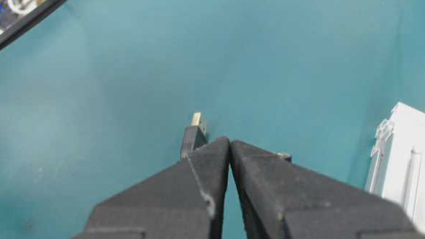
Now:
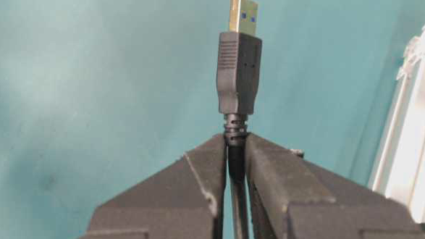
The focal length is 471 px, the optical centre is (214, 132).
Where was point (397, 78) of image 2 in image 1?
[371, 155]
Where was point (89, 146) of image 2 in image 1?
[72, 195]
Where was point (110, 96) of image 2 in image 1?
[98, 151]
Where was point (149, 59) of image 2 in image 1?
[139, 121]
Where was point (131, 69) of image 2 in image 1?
[120, 129]
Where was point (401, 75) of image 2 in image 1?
[375, 152]
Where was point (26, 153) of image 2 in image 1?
[6, 197]
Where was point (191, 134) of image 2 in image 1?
hidden
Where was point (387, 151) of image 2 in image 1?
hidden
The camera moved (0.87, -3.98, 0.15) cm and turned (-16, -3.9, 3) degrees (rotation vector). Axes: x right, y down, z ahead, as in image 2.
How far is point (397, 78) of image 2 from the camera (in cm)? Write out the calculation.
In image 1: (371, 155)
Lens distortion: small
With the camera's turn undone = (371, 155) rotated by (16, 3.9, -3) degrees = (410, 11)
Parallax in y = 11 − 78 = -67 px
Pixels from centre = 11 − 132 = -121 px
Depth = (focal length × move down − pixels from centre × move ahead) / parallax = (471 × (-3.98) − (-121) × 0.15) / (-67) = (-1874.58 − (-18.15)) / (-67) = -1856.43 / (-67) = 27.7 cm
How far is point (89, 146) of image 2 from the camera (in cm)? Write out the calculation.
In image 1: (72, 195)
Lens distortion: small
With the camera's turn undone = (72, 195) rotated by (16, 3.9, -3) degrees = (106, 69)
Parallax in y = 69 − 146 = -77 px
Pixels from centre = 69 − 132 = -63 px
Depth = (focal length × move down − pixels from centre × move ahead) / parallax = (471 × (-3.98) − (-63) × 0.15) / (-77) = (-1874.58 − (-9.45)) / (-77) = -1865.13 / (-77) = 24.2 cm
